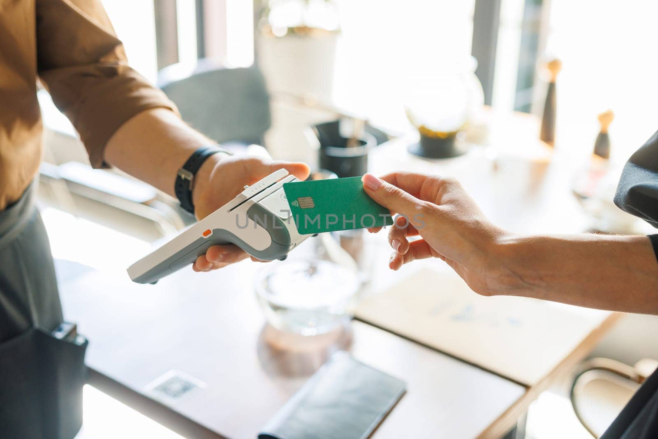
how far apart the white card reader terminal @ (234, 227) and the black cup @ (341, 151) Roughly 45.4 centimeters
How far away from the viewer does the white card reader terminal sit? Roughly 87.1 centimeters
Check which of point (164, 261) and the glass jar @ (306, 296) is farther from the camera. The glass jar @ (306, 296)
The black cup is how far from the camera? Roughly 130.2 centimeters
